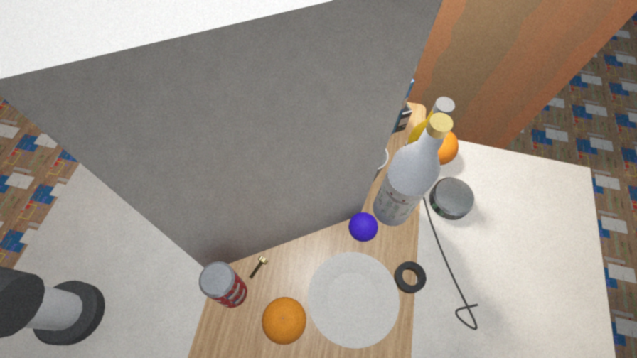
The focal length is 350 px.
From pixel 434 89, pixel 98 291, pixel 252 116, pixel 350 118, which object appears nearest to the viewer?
pixel 252 116

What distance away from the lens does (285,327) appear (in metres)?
0.552

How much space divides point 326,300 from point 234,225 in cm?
23.6

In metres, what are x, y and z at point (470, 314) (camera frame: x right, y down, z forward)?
(0.274, 0.244, 0.631)

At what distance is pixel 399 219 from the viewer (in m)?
0.671

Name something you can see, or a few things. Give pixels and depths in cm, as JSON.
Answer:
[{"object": "ball", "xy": [363, 226], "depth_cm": 64.3}, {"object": "can", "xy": [451, 198], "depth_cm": 69.8}, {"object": "bolt", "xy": [261, 261], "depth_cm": 65.1}]

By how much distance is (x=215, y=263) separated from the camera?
527mm

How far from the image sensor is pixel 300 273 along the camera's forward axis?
656 mm

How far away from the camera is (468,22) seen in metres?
0.877

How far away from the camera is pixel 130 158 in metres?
0.301

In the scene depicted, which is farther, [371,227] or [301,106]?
[371,227]

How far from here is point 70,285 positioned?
1.972ft

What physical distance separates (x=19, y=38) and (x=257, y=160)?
0.700ft

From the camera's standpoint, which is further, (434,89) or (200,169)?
(434,89)

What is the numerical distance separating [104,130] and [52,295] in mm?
407

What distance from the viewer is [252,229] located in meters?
0.554

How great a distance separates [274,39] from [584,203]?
78.7 cm

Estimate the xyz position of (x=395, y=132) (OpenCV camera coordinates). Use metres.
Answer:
(0.177, -0.107, 0.804)
